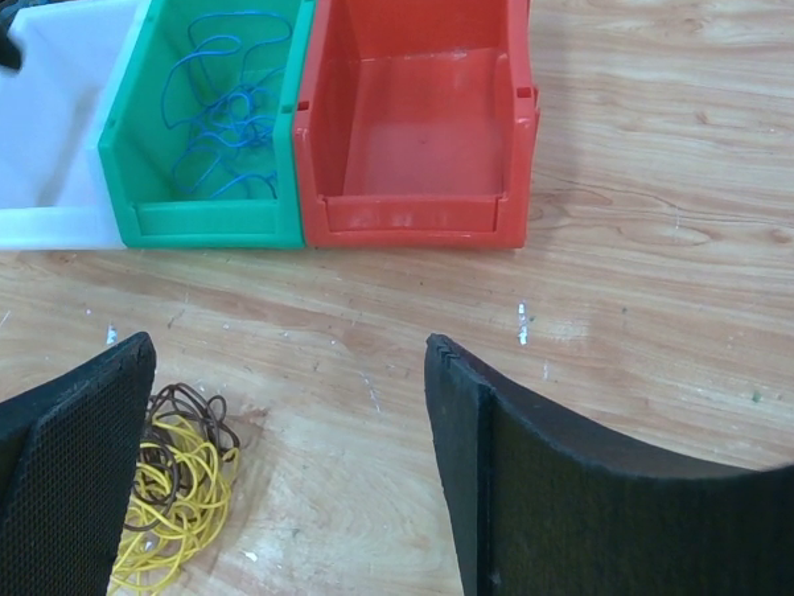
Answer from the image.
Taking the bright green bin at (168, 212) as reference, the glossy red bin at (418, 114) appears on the right side in the photo.
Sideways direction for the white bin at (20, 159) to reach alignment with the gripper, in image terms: right.
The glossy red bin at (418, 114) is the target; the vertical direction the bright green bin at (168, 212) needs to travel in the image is up.
